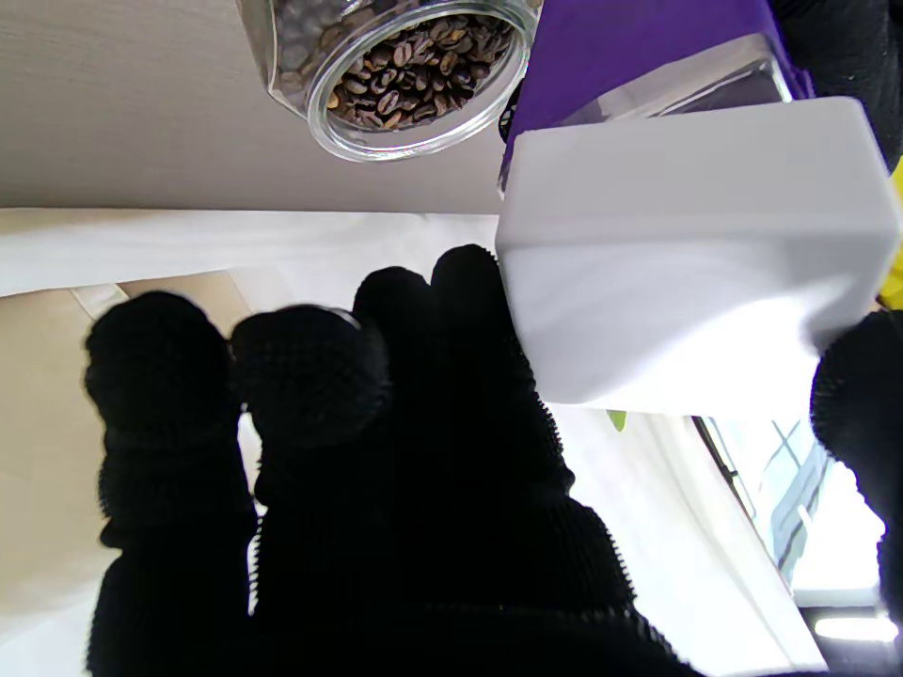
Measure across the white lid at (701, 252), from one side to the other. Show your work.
True span: about 6.2 cm
Opposite edges: (688, 113), (718, 415)
Apparent span = sqrt((718 - 688)^2 + (415 - 113)^2) = 303 px
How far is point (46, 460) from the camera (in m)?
0.318
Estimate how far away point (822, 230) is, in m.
0.079
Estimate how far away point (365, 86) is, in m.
0.196
